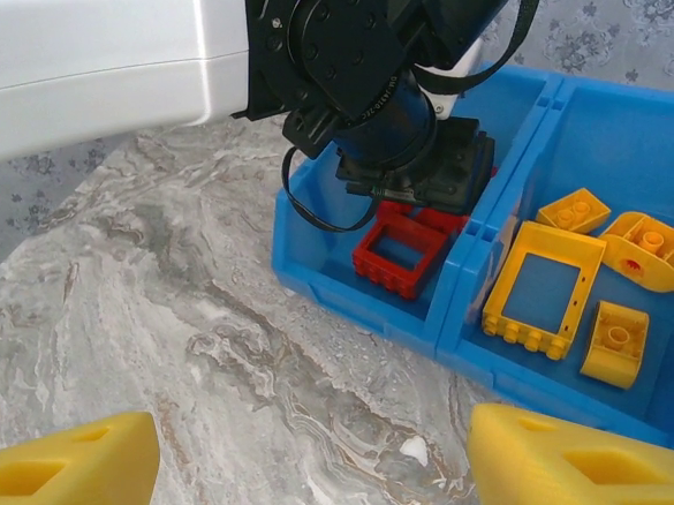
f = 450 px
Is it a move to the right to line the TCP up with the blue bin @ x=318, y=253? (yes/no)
yes

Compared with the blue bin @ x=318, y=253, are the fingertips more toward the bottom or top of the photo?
bottom

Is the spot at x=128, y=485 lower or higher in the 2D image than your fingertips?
lower

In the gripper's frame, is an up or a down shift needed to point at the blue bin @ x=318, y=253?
down

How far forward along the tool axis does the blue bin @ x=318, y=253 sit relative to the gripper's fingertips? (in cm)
31.6 centimetres

